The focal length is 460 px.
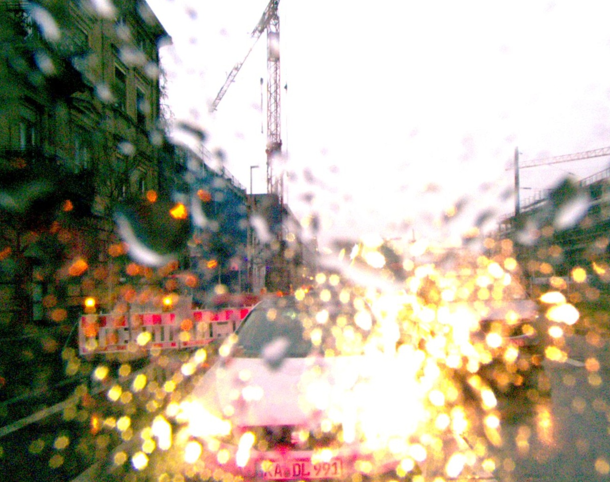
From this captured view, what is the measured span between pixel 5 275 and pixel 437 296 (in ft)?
39.1

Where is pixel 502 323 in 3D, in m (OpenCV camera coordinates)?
(3.24, 1.36, 7.12)

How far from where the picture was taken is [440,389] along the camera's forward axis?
6776mm

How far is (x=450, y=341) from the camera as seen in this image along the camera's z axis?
7.40 meters

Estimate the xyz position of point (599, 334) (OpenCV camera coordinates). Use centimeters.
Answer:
(789, 251, 1141)

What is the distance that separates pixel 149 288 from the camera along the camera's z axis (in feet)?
75.3

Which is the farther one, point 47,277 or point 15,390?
point 47,277

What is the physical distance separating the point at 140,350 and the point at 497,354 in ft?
25.9

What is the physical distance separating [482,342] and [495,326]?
349mm

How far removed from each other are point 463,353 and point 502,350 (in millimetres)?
615

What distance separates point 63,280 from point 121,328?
6.83 m

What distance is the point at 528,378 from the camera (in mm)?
7046

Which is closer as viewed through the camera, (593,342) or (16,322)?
(593,342)

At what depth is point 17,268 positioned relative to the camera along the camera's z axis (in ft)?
49.2

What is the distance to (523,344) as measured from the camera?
23.0ft

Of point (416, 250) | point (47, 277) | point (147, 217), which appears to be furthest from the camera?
point (416, 250)

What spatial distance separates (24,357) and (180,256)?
17.5m

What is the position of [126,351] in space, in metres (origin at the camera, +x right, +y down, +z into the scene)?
(-4.08, 2.62, 10.66)

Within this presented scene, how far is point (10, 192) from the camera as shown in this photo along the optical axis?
13.6 m

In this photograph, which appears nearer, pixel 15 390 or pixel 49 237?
pixel 15 390

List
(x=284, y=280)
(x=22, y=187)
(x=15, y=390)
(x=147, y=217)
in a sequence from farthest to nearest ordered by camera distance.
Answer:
(x=284, y=280), (x=147, y=217), (x=22, y=187), (x=15, y=390)

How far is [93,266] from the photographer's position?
1818 cm

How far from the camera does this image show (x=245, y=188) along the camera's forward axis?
39.5m
